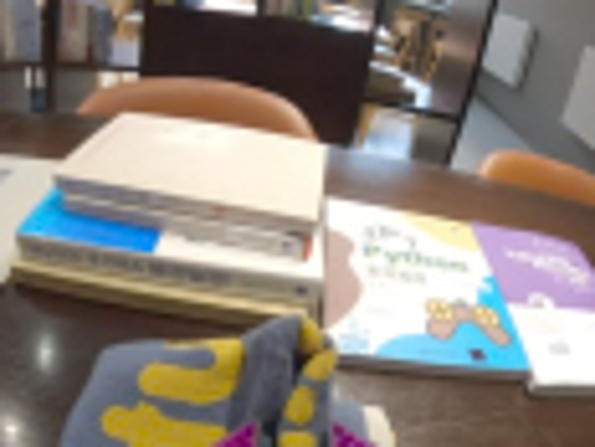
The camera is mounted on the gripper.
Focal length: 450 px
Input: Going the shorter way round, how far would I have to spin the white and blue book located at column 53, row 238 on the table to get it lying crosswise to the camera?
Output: 5 deg
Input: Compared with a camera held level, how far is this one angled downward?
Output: 32 deg
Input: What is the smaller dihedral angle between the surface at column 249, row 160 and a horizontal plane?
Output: 2 deg
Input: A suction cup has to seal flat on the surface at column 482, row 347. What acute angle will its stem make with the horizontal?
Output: 89 deg
